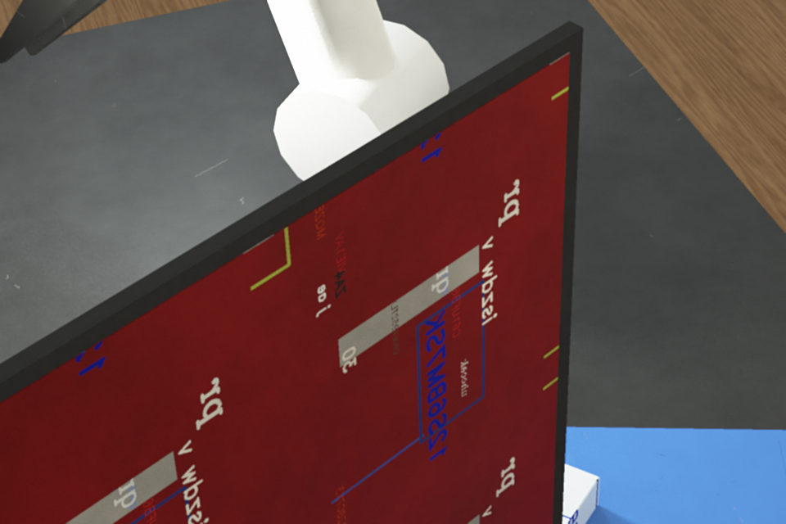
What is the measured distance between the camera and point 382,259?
734mm

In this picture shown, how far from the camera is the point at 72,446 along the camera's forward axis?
64.7 centimetres

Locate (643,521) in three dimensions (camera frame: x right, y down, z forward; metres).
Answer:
(0.161, 0.167, 1.163)

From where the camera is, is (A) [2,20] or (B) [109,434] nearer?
(B) [109,434]

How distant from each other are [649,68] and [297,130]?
74.42 inches

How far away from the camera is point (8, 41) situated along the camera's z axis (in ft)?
4.526

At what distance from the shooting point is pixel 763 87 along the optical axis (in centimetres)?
300.6

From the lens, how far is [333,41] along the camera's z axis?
121.6cm

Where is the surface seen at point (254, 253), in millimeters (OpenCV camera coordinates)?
(-52, -3, 673)

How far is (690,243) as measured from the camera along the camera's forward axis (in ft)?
4.526

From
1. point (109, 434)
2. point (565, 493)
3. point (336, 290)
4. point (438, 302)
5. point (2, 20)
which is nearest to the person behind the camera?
point (109, 434)

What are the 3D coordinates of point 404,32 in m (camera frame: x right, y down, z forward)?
(0.008, -0.162, 1.277)

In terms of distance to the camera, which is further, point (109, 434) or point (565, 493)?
point (565, 493)

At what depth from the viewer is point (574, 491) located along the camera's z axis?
1149 mm

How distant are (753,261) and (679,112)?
0.199 meters

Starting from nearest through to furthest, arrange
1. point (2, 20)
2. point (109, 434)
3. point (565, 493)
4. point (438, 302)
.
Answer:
1. point (109, 434)
2. point (438, 302)
3. point (565, 493)
4. point (2, 20)

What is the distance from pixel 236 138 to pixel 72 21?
7.31 inches

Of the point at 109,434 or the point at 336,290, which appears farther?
the point at 336,290

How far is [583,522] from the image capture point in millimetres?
1158

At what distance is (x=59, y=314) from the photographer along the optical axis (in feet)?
4.392

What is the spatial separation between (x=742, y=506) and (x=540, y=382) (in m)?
0.348

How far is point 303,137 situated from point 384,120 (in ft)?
0.210

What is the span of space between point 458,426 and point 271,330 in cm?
16.4
